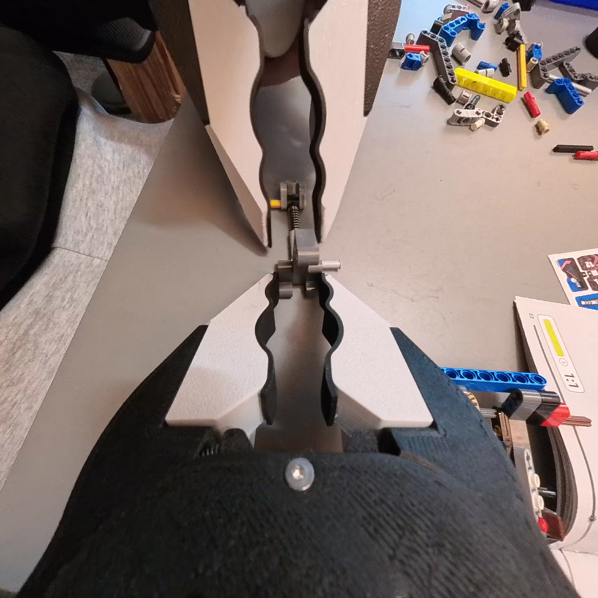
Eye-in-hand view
Where along the depth axis is the dark grey fork-shaped connector @ <296, 272>, counting from the camera?
Around 13.9 cm.

Which has the lower depth value, point <287, 320> or point <318, 59>?
Point <318, 59> is closer to the camera.

Check if point <65, 61> is closer to camera than point <317, 152>.
No

Between point <349, 367> and the dark grey fork-shaped connector @ <296, 272>, what's the distance?
I get 7.4 cm.

Please verify whether the lens is less than 4 cm from point <393, 370>.
No

Estimate depth: point <349, 367>.
It's roughly 7.7 cm from the lens.

